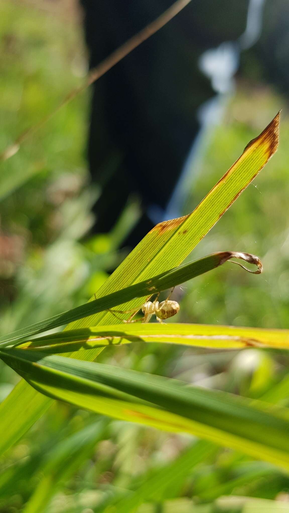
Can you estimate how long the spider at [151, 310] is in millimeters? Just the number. 12
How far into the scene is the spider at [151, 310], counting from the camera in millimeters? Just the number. 98
